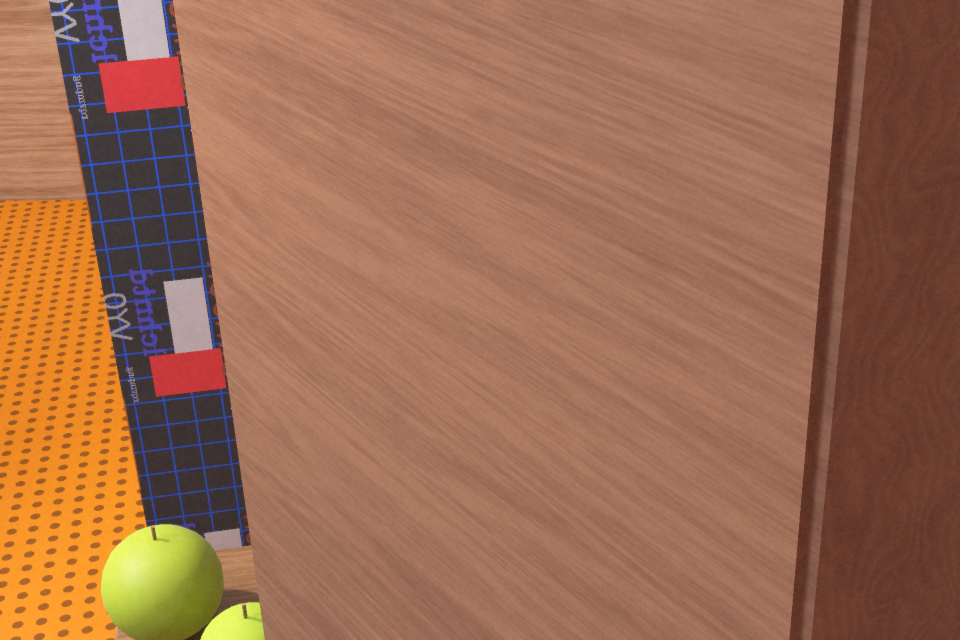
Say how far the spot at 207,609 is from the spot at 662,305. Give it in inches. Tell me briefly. Close to 23.0 inches.
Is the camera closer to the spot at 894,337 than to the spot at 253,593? Yep
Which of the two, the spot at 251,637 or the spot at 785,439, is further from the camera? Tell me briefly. The spot at 251,637 is the more distant one.
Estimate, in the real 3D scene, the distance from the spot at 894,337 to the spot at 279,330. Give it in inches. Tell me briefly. Around 13.5 inches.
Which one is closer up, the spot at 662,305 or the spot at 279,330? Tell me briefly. It's the spot at 662,305.
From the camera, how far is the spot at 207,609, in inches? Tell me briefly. It's about 35.9 inches away.
